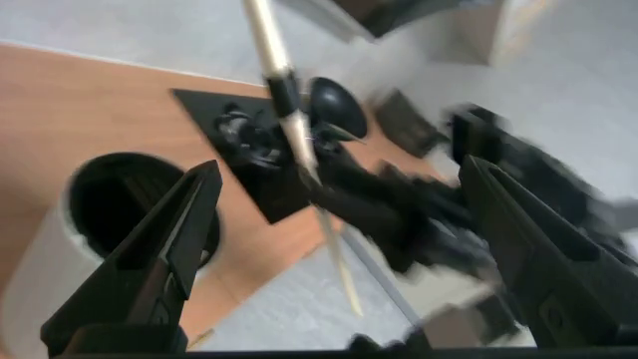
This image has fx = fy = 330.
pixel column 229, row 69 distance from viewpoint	1.00m
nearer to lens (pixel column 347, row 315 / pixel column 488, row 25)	pixel column 488, row 25
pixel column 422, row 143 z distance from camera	1.82m
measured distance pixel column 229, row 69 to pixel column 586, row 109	1.78m
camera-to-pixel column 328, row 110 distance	1.23m
